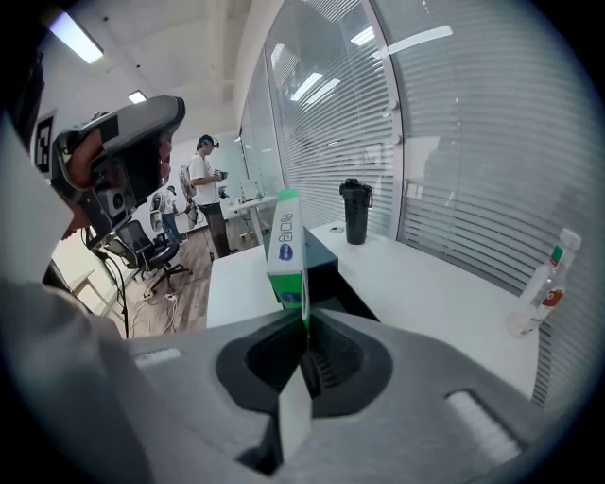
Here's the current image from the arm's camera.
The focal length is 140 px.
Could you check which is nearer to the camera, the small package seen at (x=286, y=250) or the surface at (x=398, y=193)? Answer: Looks like the small package seen at (x=286, y=250).
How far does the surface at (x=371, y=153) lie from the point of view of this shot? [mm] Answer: 456 mm or so.
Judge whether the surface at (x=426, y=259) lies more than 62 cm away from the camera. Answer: No.
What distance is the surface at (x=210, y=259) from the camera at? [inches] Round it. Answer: About 86 in from the camera.
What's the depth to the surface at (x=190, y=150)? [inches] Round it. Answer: Approximately 116 in.
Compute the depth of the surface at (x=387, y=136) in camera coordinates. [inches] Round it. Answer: Roughly 15 in.
